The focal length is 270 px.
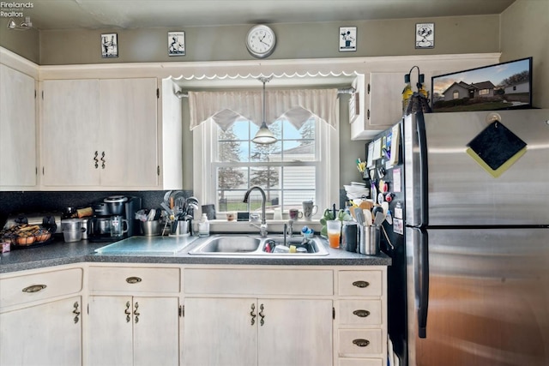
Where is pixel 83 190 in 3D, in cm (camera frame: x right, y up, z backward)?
(-146, -6, -205)

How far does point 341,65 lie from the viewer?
73.1 inches

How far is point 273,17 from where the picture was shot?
1842mm

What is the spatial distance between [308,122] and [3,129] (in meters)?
2.19

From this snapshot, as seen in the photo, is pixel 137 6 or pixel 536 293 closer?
pixel 536 293

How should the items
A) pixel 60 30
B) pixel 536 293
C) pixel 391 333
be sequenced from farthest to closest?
1. pixel 60 30
2. pixel 391 333
3. pixel 536 293

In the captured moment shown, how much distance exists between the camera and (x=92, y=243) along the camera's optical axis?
1.95 meters

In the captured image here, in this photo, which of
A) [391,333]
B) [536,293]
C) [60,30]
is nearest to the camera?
[536,293]

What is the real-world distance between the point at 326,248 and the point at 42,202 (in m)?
2.34

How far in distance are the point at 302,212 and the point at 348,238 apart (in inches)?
27.3

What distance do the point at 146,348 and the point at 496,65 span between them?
2552mm

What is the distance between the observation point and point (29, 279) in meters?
1.51

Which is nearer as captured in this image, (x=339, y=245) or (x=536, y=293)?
(x=536, y=293)

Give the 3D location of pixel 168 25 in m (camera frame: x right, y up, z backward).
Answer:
(-0.77, 1.14, -1.94)

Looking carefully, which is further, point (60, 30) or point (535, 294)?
point (60, 30)

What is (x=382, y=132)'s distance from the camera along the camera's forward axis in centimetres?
186

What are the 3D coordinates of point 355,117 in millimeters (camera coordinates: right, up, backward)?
(620, 505, -2049)

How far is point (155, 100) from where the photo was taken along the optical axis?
197 centimetres

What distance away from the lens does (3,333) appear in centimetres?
145

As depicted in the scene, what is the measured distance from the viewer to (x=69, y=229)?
1979 millimetres

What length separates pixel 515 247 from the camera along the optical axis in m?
1.26

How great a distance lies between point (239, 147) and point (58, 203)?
1597mm

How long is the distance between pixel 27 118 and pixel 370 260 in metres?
2.49
